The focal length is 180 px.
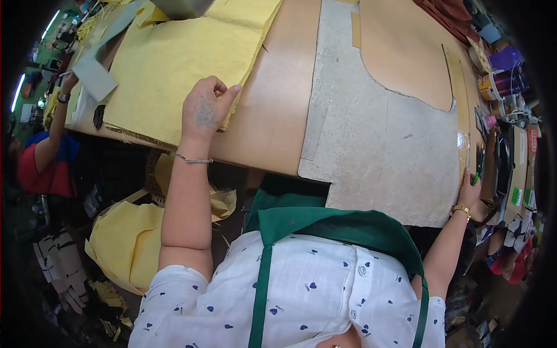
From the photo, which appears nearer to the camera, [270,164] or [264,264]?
[264,264]

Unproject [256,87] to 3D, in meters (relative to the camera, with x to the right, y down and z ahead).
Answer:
(-0.038, -0.165, 0.295)

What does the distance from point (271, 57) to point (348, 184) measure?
0.278 metres

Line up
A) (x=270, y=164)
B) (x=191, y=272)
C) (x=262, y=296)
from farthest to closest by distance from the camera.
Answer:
(x=270, y=164) > (x=191, y=272) > (x=262, y=296)

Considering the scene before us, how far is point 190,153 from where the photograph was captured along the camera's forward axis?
215 mm

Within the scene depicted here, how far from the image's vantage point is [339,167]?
0.295 meters

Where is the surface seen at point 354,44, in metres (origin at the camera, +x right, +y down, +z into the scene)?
(0.157, -0.269, 0.261)

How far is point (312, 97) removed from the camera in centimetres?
28.6

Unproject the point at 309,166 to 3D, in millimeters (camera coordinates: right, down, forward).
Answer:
(56, -19, 299)

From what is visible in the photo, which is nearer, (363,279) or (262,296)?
(262,296)

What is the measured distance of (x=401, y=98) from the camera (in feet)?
0.873

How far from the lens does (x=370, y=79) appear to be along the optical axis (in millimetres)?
269

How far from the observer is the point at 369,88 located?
0.272m

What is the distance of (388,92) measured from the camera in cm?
26.9

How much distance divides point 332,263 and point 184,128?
0.838 ft

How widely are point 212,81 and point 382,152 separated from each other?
31.2 cm

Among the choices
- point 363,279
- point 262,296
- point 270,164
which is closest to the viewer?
point 262,296

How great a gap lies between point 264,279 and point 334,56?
37.1cm

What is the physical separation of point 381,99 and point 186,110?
335 mm

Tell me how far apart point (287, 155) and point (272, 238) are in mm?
155

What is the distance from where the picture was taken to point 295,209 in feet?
0.691

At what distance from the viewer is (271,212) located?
0.225 m
